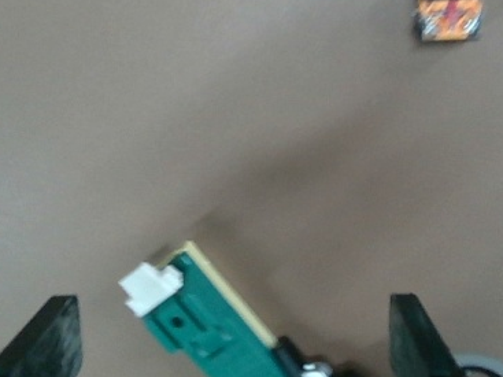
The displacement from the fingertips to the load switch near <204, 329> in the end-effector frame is 3 cm left, 10 cm down and 17 cm forward.
